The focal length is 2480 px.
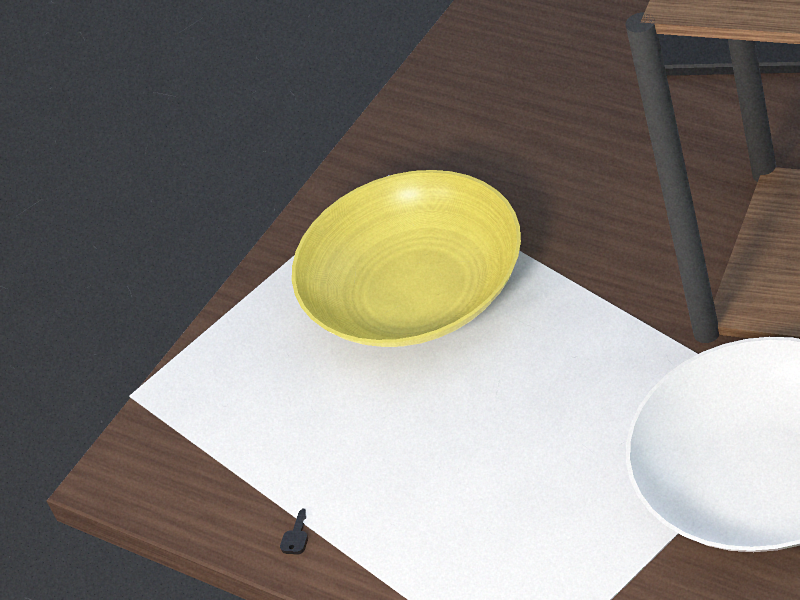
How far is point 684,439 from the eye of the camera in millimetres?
1737

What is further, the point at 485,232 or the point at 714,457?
the point at 485,232

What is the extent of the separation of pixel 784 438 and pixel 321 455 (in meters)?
0.340

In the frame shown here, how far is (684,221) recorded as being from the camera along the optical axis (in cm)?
171.8

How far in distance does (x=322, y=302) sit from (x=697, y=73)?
1.202 ft

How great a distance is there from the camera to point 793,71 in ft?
6.484

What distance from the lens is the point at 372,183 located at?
1.945 meters

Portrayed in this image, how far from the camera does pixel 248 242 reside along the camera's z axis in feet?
10.220

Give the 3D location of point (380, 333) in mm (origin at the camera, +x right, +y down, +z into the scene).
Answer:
(-15, 25, 1880)

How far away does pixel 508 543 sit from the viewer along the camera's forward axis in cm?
172.6

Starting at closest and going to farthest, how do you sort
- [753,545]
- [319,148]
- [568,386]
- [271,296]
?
[753,545] → [568,386] → [271,296] → [319,148]

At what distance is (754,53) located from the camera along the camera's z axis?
5.952 ft

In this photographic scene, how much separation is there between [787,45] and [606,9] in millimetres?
174

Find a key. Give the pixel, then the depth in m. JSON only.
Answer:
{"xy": [295, 536], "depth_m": 1.770}

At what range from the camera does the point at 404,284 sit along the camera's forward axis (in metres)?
1.914

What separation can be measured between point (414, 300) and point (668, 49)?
313mm

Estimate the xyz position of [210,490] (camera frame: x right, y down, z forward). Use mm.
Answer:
(-140, 140, 1825)

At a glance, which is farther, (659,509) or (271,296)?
(271,296)
